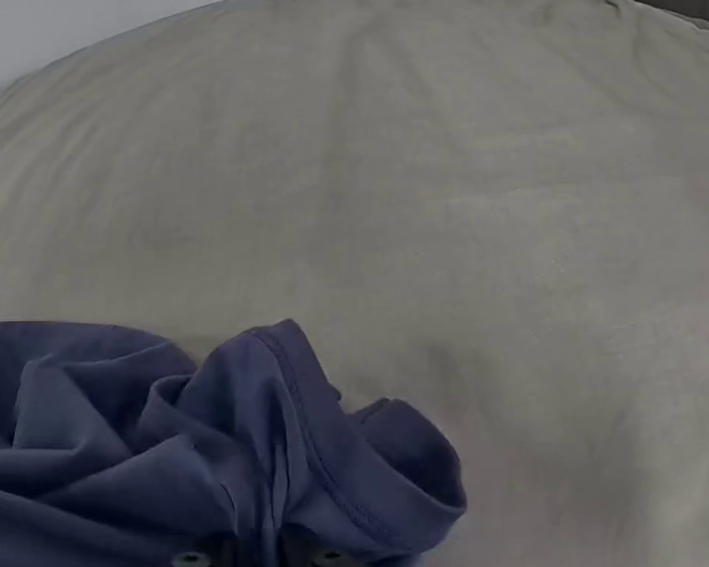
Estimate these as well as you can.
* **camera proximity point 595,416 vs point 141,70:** Point 595,416
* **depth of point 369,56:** 12 inches
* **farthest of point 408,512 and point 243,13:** Point 243,13
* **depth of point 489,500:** 4 inches
